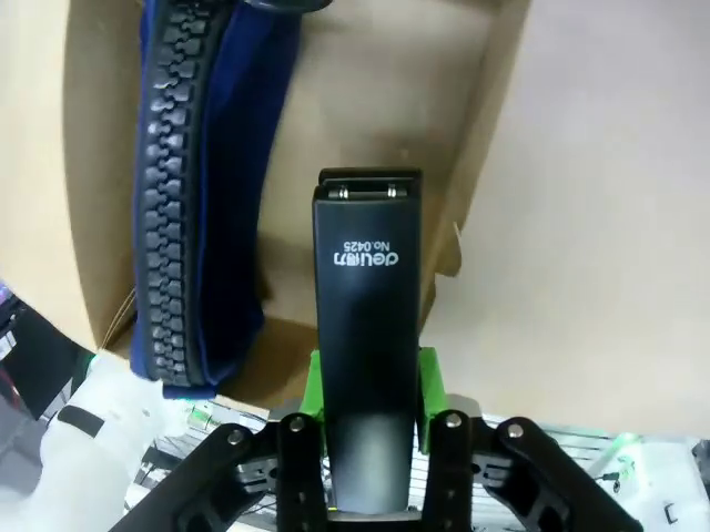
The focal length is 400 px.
The point at (256, 118) has a depth from the camera of 6.4 inches.
Seen from the camera, the black stapler located at (368, 288) lies at a depth of 4.0 inches.
The depth of the point at (244, 355) is 9.1 inches.
Seen from the camera, of the point at (212, 114) and the point at (458, 239) the further one is the point at (458, 239).
